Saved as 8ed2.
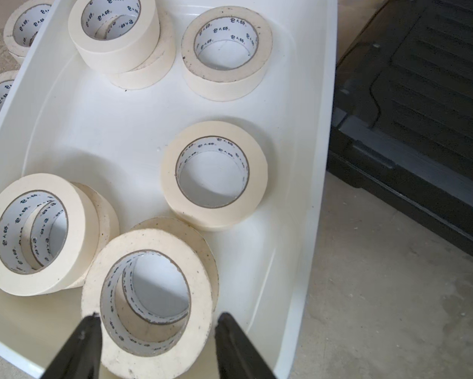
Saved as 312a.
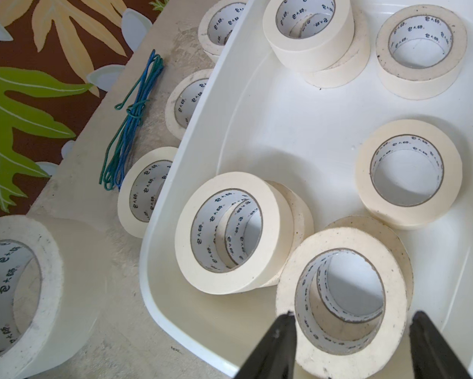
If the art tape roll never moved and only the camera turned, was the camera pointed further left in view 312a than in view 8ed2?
Yes

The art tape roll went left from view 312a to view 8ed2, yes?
Yes

